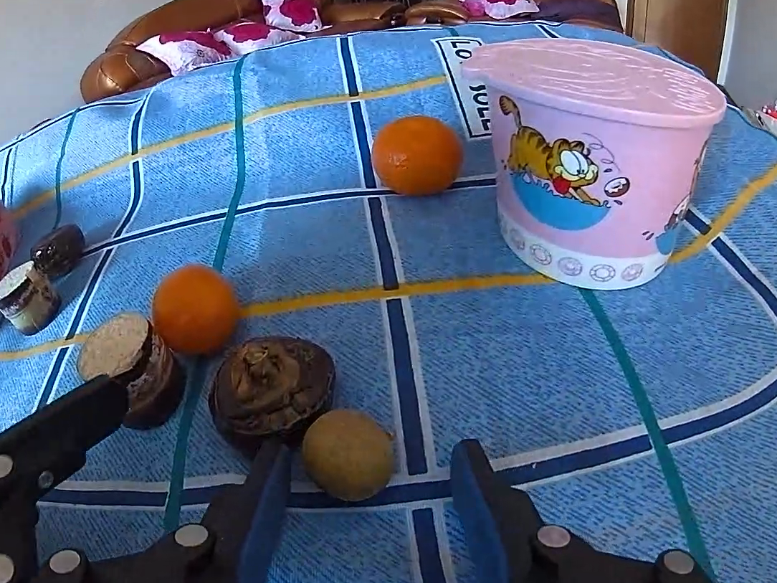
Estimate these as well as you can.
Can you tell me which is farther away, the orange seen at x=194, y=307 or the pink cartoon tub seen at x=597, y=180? The orange is further.
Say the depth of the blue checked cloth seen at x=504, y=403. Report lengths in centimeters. About 13.6 centimeters.
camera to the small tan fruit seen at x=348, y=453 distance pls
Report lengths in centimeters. Approximately 11.2 centimeters.
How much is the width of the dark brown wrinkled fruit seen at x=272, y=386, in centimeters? 4.1 centimeters, roughly.
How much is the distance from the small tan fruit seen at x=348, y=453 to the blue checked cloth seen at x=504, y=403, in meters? Estimated: 0.055 meters.
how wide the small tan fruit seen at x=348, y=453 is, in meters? About 0.026 meters, judging by the image.
